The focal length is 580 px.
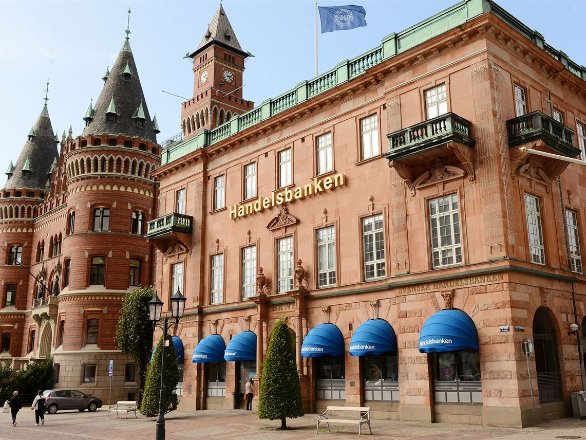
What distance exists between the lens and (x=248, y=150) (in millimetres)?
35324

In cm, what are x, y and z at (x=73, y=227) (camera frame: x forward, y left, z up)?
(5490, 2099, -76)

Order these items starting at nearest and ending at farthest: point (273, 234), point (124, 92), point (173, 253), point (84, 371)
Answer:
point (273, 234) → point (173, 253) → point (84, 371) → point (124, 92)

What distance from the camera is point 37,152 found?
72257mm

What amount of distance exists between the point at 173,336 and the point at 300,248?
39.9ft

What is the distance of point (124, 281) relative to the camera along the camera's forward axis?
5329 cm

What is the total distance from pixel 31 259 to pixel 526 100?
59979 millimetres

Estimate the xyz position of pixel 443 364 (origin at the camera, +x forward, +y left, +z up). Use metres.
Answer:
(23.09, -6.03, -5.77)

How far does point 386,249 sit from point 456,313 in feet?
16.5

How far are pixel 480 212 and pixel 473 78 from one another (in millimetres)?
5637

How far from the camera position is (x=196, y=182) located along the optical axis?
3839 centimetres

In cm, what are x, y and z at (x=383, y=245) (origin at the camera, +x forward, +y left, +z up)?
(2658, -419, -120)

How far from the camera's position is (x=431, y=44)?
82.8ft

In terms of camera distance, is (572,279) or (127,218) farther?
(127,218)

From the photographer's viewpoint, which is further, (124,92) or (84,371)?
(124,92)

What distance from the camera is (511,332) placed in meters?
20.9

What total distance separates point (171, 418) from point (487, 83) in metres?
22.1

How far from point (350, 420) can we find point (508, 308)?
705 cm

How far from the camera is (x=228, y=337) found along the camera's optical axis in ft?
111

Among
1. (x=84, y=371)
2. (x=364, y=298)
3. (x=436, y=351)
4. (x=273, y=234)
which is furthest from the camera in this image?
(x=84, y=371)

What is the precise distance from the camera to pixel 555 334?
23.5m

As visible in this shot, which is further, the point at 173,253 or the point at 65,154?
the point at 65,154

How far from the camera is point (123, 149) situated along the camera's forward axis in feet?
181
